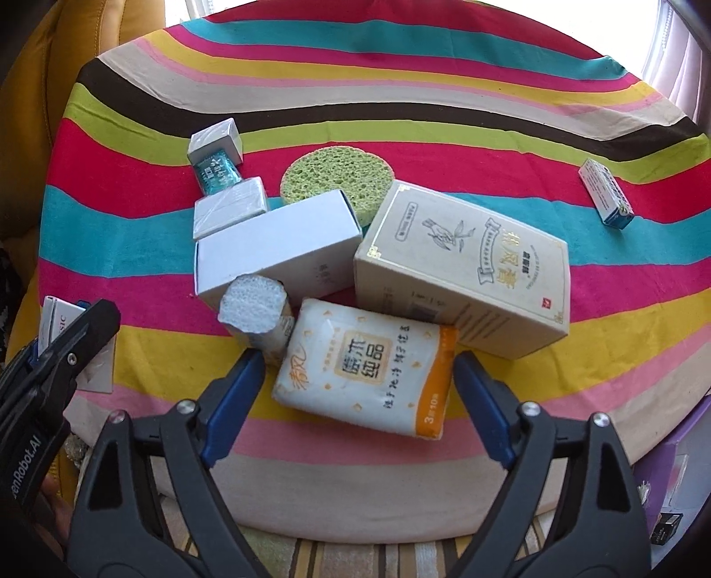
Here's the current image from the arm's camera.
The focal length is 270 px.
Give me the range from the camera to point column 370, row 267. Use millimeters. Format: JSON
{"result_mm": 108}

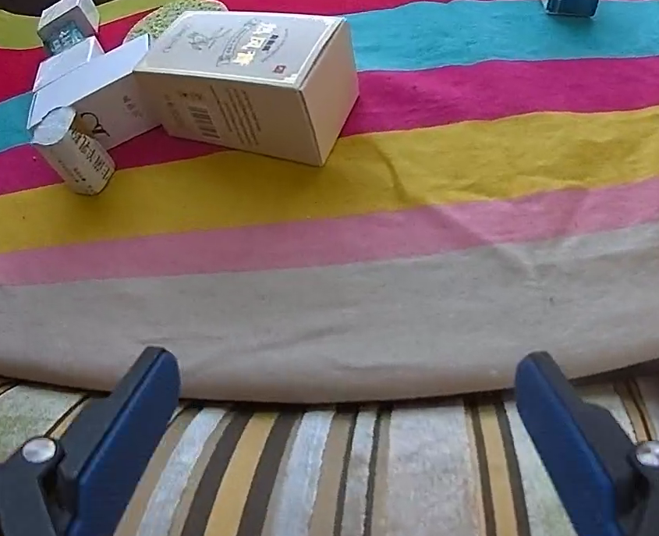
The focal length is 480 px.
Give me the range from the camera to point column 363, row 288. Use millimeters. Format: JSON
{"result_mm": 193}

